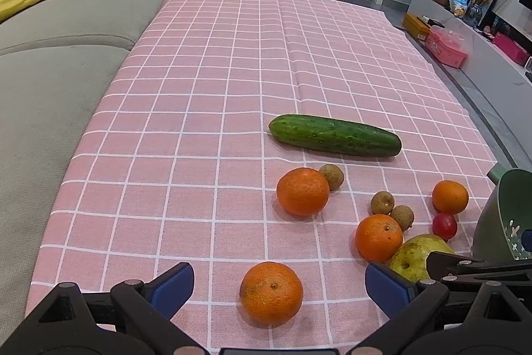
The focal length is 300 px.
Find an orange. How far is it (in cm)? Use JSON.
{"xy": [272, 293], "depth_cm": 20.1}
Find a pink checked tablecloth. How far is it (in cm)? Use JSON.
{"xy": [205, 94], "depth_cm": 38.3}
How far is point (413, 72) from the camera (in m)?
0.541
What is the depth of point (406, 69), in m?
0.543
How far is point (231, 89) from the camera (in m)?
0.396
